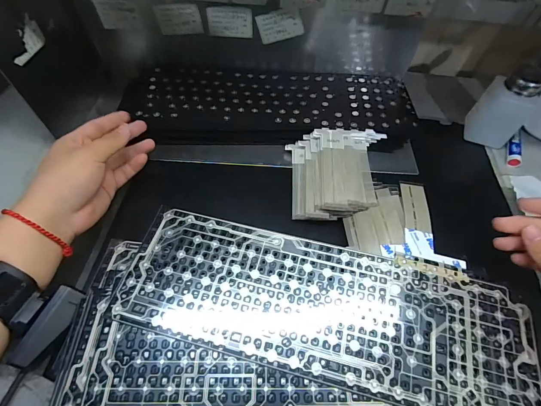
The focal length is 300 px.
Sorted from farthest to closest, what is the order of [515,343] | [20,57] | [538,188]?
1. [538,188]
2. [20,57]
3. [515,343]

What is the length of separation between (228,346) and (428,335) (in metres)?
0.172

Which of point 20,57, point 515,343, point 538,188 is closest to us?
point 515,343

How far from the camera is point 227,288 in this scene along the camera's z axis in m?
0.283

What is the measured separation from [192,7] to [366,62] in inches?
10.54

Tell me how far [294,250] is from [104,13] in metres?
0.415

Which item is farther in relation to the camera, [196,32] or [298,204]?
[196,32]

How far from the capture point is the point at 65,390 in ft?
0.786

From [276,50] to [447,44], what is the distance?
0.298m

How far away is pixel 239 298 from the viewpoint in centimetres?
27.9

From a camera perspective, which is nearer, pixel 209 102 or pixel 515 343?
pixel 515 343

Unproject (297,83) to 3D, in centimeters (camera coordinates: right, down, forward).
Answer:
(4.1, -18.0, 45.8)

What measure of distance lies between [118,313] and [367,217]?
26.2cm

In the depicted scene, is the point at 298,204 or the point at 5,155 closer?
the point at 298,204

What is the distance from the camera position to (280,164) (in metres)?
0.410

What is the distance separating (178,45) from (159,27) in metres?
0.035

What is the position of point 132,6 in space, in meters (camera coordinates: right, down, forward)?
(-0.186, -0.263, 0.409)

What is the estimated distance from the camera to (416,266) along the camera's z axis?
29.2 centimetres

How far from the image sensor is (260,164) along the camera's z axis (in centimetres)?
41.1

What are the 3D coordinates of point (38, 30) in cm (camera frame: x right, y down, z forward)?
(-26.3, -19.6, 34.6)

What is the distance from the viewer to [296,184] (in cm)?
38.0

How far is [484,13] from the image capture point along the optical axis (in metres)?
0.482

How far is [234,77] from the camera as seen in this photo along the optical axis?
465 millimetres
